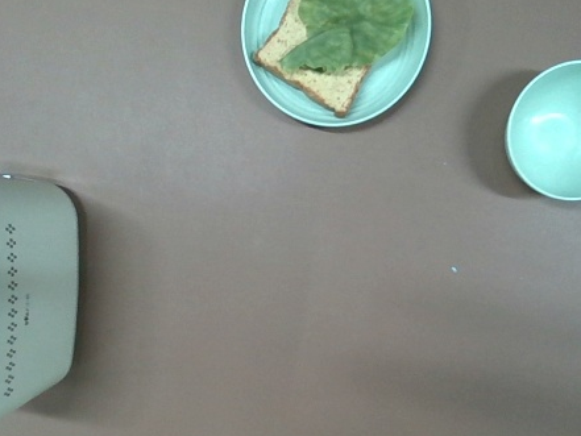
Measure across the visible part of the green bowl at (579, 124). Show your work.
Physical span ≈ 13.5 cm
Edge pixels: (577, 61), (577, 199)
Apparent span = 199 - 61 = 138 px
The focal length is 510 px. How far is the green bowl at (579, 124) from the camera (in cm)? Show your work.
Distance = focal length × physical span / apparent span = 510 × 13.5 / 138 = 49.9 cm
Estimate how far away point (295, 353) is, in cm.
61.0
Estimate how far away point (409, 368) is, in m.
0.602
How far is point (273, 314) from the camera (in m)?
0.605
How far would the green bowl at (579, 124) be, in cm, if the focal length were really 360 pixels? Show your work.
Distance = focal length × physical span / apparent span = 360 × 13.5 / 138 = 35.2 cm
